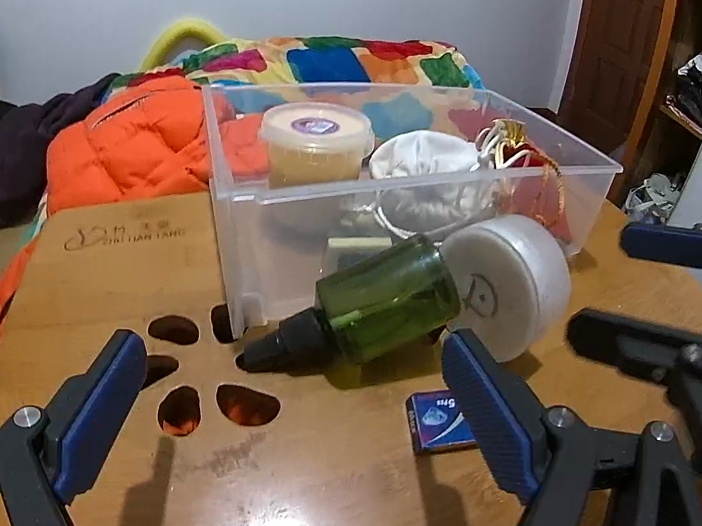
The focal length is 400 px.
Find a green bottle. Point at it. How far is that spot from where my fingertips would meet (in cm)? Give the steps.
Where the fingertips would meet: at (294, 328), depth: about 13.1 cm
Green bottle: at (390, 299), depth: about 15.1 cm
Ahead = object depth - fingertip depth = 15.1 - 13.1 = 2.0 cm
Right of the fingertips: about 3.7 cm
Down from the fingertips: about -0.6 cm
Distance = sqrt(ahead^2 + right^2 + down^2) = sqrt(2.0^2 + 3.7^2 + (-0.6)^2) = 4.2 cm
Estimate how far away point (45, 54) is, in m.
1.333
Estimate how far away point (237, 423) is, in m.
0.149
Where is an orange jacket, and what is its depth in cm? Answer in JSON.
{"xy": [138, 146], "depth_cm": 35.6}
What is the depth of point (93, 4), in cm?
128.2
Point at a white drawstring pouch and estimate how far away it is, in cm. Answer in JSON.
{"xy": [433, 211], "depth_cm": 17.2}
